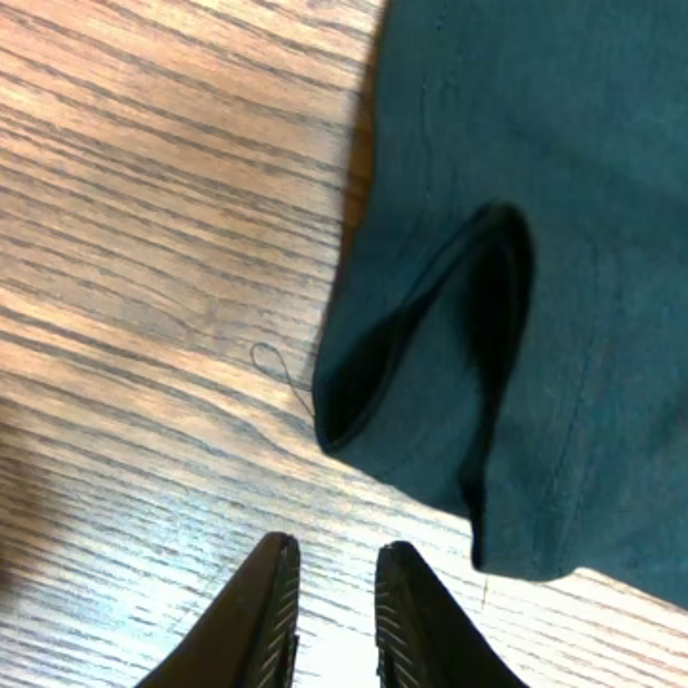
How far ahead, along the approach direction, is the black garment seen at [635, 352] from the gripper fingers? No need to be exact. About 6 centimetres
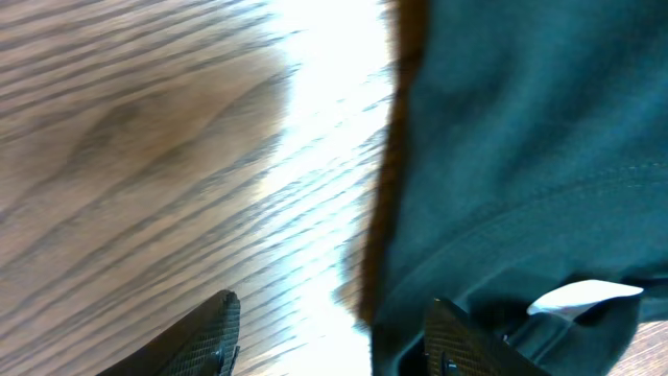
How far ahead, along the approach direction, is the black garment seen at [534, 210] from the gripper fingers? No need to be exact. About 6 centimetres
